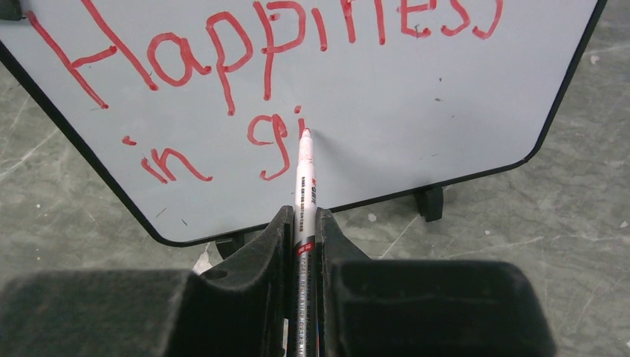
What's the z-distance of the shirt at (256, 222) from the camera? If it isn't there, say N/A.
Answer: N/A
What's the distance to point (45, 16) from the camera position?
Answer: 14 cm.
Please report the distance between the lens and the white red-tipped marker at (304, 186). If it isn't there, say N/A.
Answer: 15 cm.
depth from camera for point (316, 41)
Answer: 16 cm.
